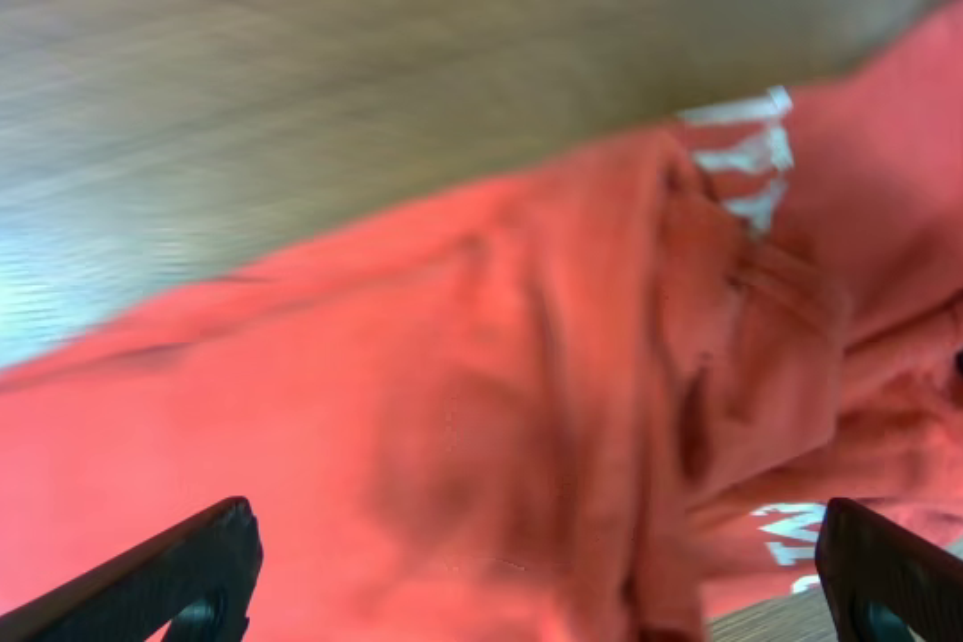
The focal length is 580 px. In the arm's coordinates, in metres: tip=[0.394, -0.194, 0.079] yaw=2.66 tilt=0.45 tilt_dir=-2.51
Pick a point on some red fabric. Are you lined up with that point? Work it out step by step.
Red fabric: pixel (539, 395)
Spot straight below the gripper: (480, 415)
Offset right in the picture ≈ 0.018 m
Offset up in the picture ≈ 0.006 m
Picture right, in the arm's axes = (cos(yaw), sin(yaw)) = (cos(2.66), sin(2.66)) = (-0.886, 0.463)
Picture up, in the arm's axes = (-sin(yaw), cos(yaw)) = (-0.463, -0.886)
Move = offset right × picture right + offset up × picture up = 0.018 × (-0.886, 0.463) + 0.006 × (-0.463, -0.886) = (-0.019, 0.003) m
Target = tip + move = (0.394, -0.194) + (-0.019, 0.003) = (0.375, -0.191) m
Length of the move = √((-0.019)² + 0.003²) = 0.019 m
Lined up (within 0.02 m)? 0.019 < 0.02, so yes
